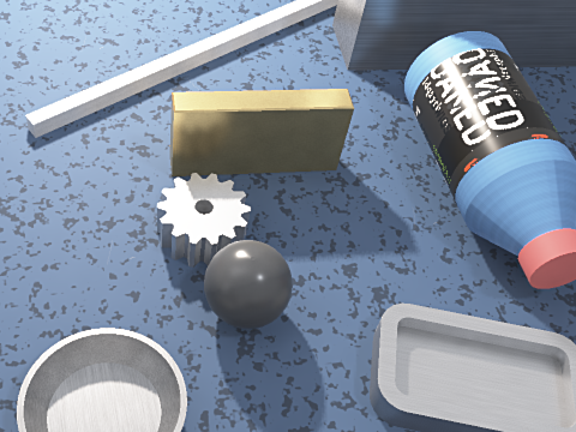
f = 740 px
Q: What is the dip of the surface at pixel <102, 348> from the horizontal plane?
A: about 54 degrees
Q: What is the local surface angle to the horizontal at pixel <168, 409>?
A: about 52 degrees
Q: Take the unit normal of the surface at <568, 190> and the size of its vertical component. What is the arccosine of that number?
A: about 38 degrees
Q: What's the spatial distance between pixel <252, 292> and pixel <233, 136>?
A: about 10 cm
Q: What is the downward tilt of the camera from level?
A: about 50 degrees
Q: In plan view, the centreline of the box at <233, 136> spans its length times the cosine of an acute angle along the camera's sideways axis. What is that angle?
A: about 10 degrees
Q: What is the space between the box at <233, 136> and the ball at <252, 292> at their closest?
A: about 6 cm
